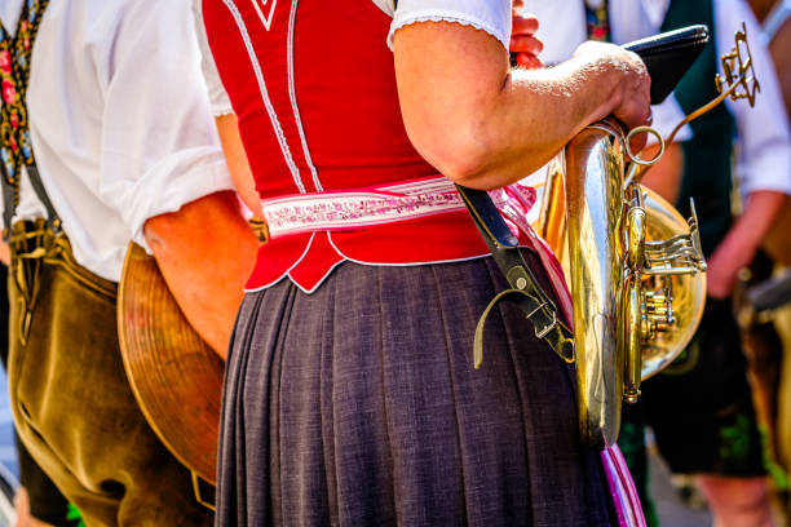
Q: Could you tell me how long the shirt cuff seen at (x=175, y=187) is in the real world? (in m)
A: I'd put the shirt cuff seen at (x=175, y=187) at 0.17 m.
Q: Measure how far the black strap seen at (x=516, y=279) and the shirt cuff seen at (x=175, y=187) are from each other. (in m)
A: They're about 0.70 m apart.
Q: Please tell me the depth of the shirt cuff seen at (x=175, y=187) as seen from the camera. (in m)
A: That's 1.83 m.
